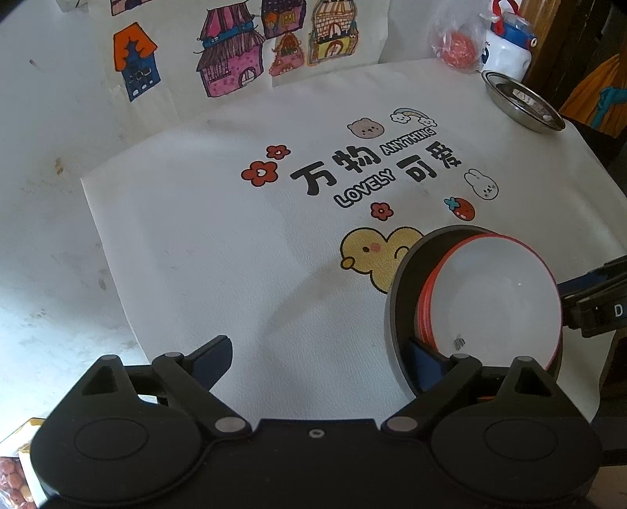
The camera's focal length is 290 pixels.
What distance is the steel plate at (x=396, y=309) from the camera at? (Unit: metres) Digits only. 0.141
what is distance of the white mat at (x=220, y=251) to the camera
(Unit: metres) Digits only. 0.206
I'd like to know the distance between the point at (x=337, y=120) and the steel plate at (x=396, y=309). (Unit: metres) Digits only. 0.230
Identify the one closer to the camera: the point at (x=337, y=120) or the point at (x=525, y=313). point at (x=525, y=313)
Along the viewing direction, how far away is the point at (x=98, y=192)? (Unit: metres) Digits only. 0.221
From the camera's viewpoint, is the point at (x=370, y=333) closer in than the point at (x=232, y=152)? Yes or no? yes
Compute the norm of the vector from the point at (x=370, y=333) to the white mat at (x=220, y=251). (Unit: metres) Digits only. 0.120
